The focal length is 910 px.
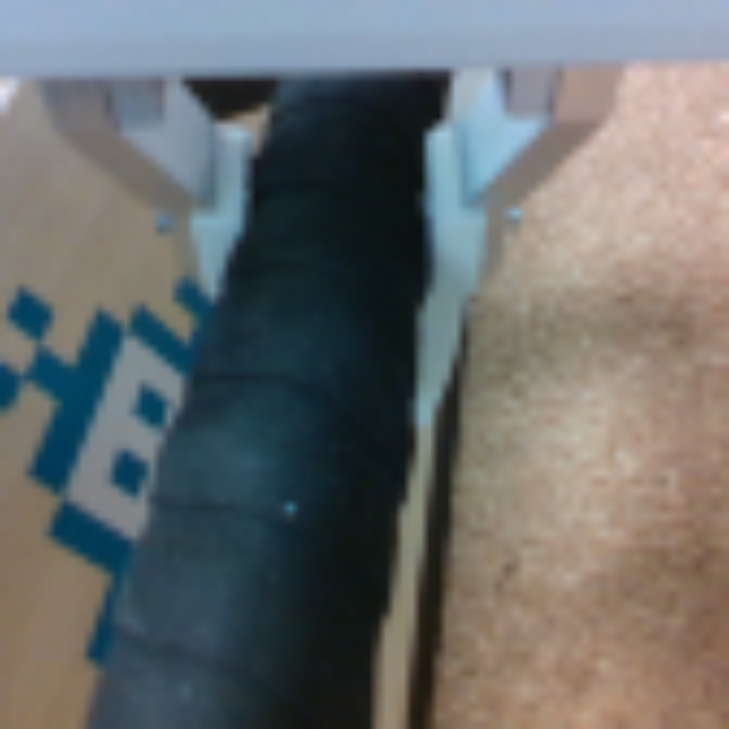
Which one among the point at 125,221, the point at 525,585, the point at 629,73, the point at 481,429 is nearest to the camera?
the point at 125,221

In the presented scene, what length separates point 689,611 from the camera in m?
0.223

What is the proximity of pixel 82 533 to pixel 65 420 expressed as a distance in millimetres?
23

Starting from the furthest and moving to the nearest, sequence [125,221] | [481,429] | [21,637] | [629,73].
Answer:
[629,73] > [481,429] > [125,221] > [21,637]

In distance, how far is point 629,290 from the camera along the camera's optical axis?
0.962 ft

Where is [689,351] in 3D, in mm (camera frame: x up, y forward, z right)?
(4, 267, 92)

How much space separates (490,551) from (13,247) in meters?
0.153

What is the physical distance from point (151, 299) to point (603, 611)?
138mm

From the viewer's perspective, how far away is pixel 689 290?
28.0cm

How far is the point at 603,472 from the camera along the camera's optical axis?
0.259 meters

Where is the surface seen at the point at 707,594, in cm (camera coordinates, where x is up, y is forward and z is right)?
(-5.6, 22.3, 8.1)

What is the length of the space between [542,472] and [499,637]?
0.050 metres

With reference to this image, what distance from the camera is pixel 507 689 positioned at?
23.6 centimetres

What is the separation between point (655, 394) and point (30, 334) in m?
0.171

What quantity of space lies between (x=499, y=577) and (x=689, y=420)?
0.069 m

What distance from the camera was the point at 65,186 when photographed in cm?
20.2

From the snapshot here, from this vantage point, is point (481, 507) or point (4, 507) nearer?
point (4, 507)

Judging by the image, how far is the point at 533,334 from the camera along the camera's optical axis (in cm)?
30.5

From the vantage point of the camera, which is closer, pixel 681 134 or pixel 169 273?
pixel 169 273

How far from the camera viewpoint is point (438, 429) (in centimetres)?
30.6

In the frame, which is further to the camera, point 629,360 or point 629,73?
point 629,73

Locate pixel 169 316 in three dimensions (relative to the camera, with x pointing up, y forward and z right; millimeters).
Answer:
(12, 221, -49)

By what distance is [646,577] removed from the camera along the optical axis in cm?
23.4
